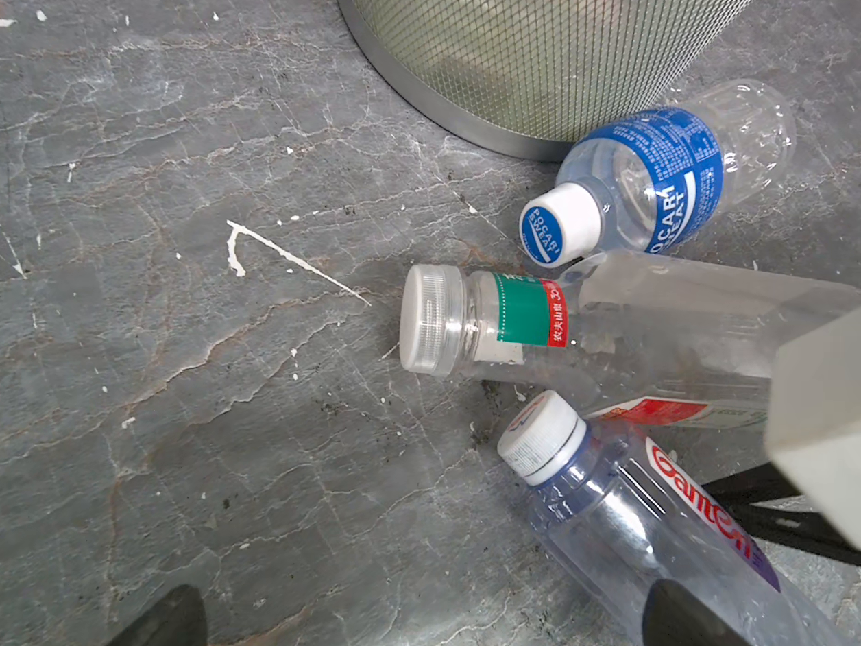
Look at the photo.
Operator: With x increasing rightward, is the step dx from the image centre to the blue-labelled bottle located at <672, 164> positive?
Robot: yes
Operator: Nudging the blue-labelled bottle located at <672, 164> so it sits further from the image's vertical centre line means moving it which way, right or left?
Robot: right
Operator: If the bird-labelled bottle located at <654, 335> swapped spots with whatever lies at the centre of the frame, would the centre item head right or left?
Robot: right
